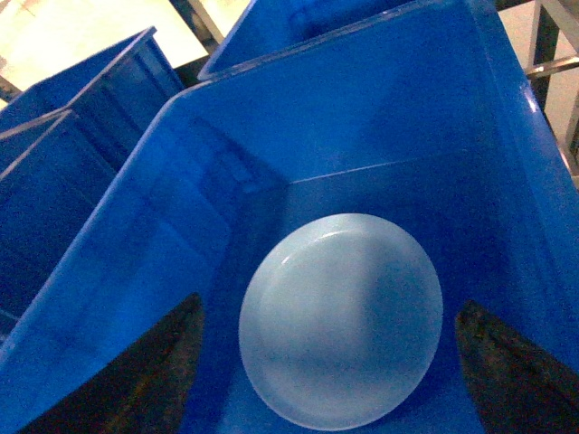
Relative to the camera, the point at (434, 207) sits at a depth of 36.6 cm.
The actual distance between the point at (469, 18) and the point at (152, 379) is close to 32.0 cm.
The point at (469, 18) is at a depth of 27.3 cm.
